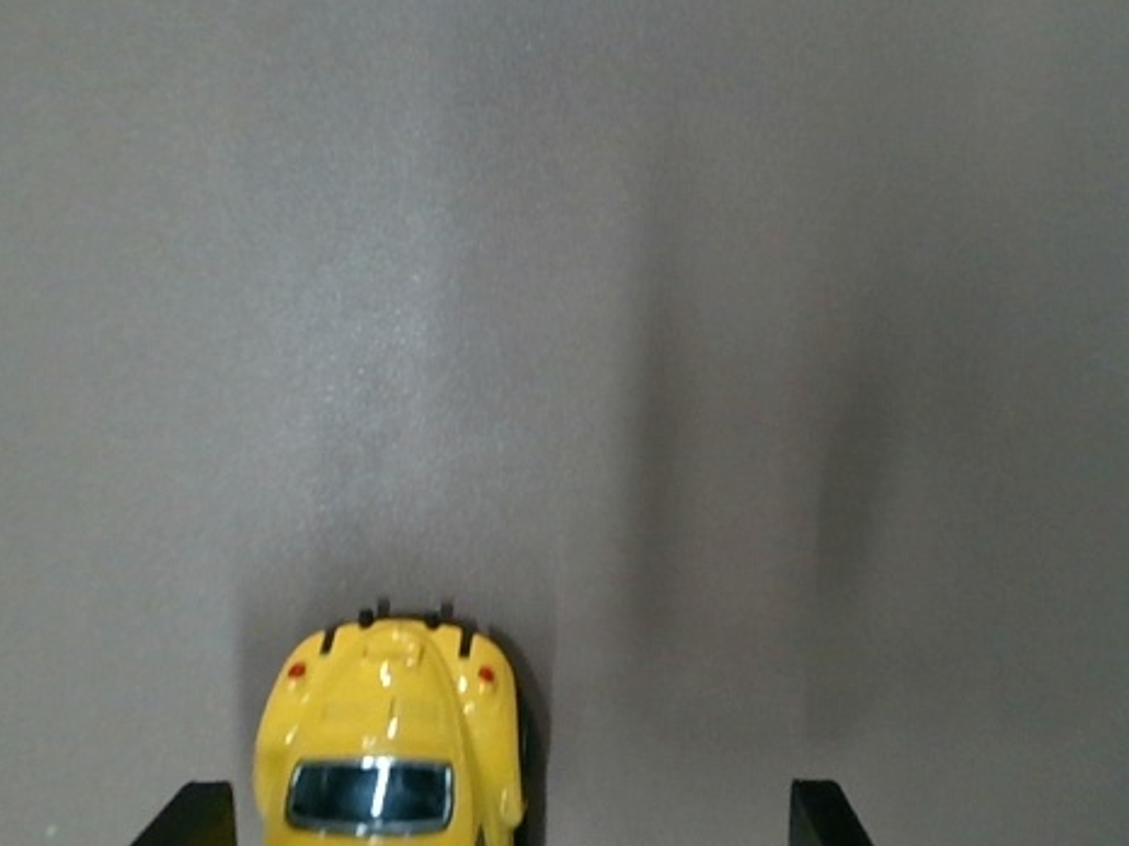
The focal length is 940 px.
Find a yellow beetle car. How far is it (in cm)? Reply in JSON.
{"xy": [391, 820], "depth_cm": 14.3}
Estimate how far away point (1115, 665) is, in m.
0.172
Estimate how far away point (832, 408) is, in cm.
16.9
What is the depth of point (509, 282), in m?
0.168
